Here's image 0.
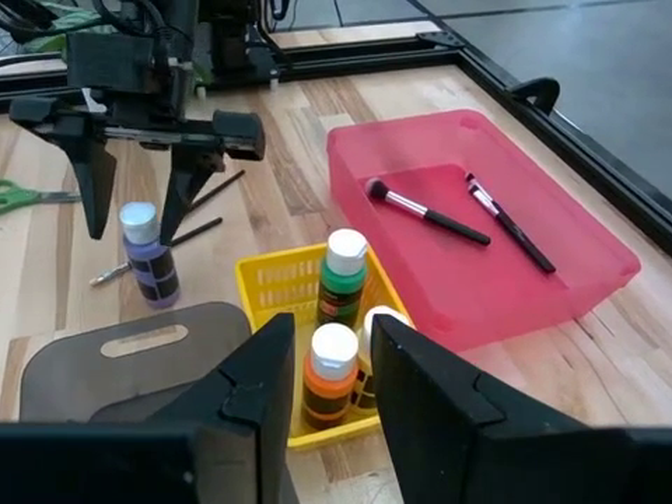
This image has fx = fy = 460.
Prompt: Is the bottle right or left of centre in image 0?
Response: left

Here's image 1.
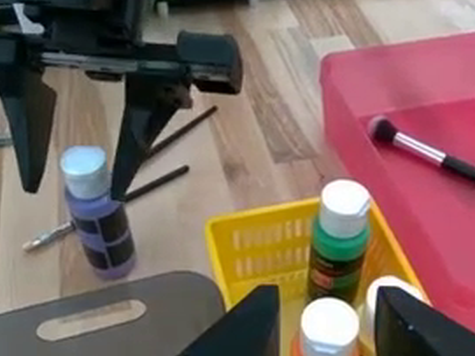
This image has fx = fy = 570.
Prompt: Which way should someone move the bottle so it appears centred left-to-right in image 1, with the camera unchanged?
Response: right

